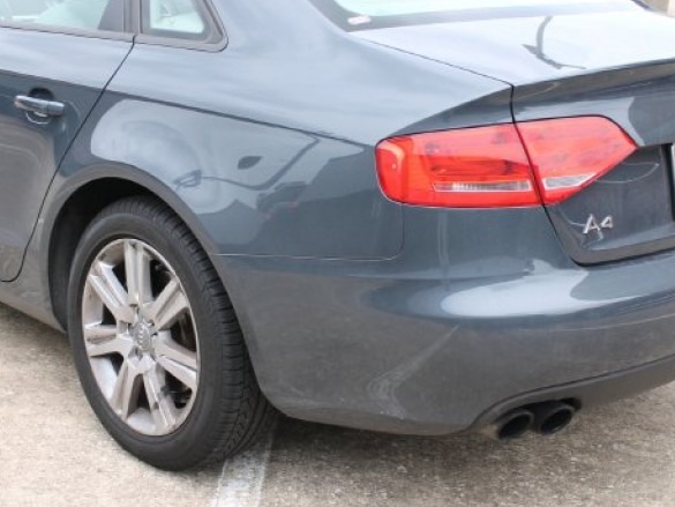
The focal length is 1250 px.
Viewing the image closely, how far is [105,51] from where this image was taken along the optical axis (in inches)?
132

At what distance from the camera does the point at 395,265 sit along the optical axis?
2683 millimetres

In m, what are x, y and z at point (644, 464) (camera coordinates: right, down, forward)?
(0.83, 0.57, 3.45)

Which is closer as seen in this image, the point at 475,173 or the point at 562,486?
the point at 475,173

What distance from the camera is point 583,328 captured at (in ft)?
8.86

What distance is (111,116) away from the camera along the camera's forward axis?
3.22 m

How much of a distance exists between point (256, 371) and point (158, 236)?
427 millimetres

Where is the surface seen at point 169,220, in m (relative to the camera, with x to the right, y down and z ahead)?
(-0.42, -0.08, 3.08)

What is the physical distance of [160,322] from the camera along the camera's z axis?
10.4ft

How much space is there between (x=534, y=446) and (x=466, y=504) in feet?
1.40

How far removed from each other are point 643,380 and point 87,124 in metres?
1.55

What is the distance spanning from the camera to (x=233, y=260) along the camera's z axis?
2.89 metres

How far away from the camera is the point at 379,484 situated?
3.29 m

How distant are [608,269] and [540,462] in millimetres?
872

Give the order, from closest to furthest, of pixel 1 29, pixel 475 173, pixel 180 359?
pixel 475 173 < pixel 180 359 < pixel 1 29

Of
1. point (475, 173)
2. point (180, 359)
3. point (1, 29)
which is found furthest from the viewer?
point (1, 29)

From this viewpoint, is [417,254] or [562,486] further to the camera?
[562,486]

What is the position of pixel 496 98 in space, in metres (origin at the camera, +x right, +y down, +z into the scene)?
(0.33, -0.32, 2.64)

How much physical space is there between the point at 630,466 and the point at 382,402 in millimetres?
953

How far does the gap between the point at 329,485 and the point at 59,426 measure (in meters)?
0.84

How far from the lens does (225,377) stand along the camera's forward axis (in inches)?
119

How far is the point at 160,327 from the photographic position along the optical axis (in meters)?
3.19

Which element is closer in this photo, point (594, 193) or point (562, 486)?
point (594, 193)
